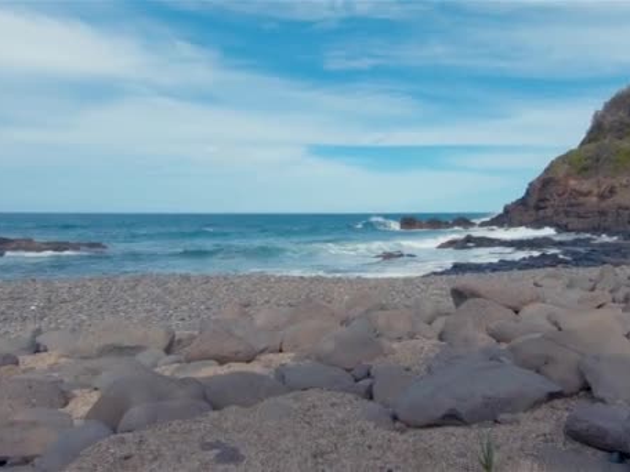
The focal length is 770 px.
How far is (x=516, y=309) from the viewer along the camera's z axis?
6875mm

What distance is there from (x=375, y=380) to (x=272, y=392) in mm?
623

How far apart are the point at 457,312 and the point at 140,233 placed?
4117 cm

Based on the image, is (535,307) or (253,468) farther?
(535,307)

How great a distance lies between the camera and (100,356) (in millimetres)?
6458

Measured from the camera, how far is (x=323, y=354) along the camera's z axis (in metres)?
5.48

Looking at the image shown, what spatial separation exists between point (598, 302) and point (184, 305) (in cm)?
620

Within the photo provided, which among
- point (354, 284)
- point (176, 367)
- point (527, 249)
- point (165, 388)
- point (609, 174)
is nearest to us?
point (165, 388)

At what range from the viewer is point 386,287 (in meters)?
13.2

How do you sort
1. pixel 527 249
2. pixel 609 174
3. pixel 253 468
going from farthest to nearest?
pixel 609 174 > pixel 527 249 > pixel 253 468

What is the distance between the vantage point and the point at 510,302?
691 centimetres

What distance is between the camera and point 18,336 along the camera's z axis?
7675 millimetres

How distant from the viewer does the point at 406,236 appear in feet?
132

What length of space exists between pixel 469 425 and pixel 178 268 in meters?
19.5

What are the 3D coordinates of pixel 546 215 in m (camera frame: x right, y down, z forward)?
(11.06, -0.96, 36.43)

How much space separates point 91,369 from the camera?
578 cm

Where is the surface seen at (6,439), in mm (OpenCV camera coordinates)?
(-1605, 1060, 4074)

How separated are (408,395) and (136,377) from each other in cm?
162

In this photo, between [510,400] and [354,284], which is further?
[354,284]

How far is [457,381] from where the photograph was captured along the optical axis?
4.04 m

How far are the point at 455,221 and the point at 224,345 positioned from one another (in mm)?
40830

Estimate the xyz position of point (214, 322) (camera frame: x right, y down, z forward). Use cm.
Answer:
(-90, 77, 695)

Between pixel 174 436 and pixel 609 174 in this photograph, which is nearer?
pixel 174 436
